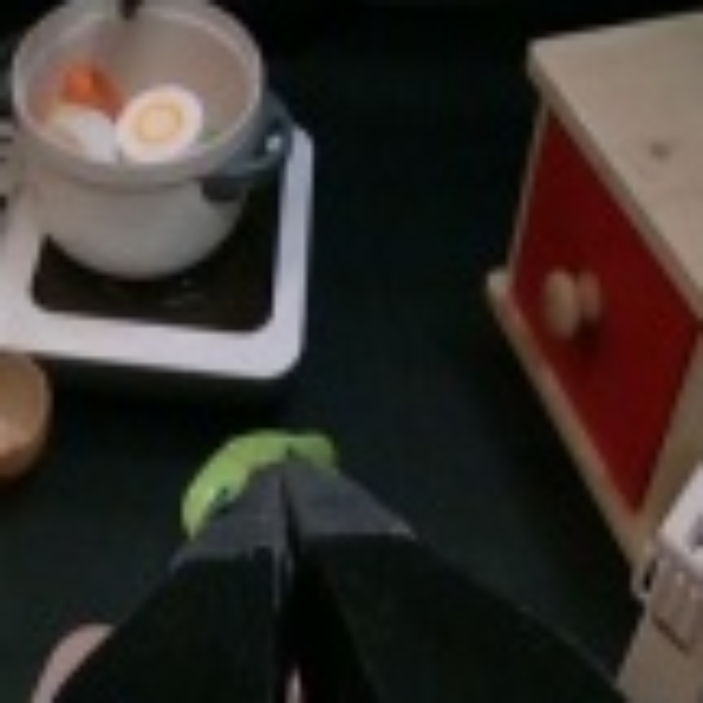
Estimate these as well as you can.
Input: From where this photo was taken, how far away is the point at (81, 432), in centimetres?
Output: 45.2cm
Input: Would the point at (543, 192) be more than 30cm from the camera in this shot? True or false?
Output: true
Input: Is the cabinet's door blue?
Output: No, it's red.
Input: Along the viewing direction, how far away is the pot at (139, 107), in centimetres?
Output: 49.1cm
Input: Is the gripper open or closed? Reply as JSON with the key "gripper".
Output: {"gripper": "closed"}
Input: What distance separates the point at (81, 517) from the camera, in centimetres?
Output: 42.5cm
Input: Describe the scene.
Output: A dark gripper reaches over a dark surface with a bright green item at its tips. Ahead on the left, a light-coloured pot holding what look like toy foods, including a halved egg, sits on a white and black stove. On the right is a small wooden cabinet with a coloured front and a round knob.
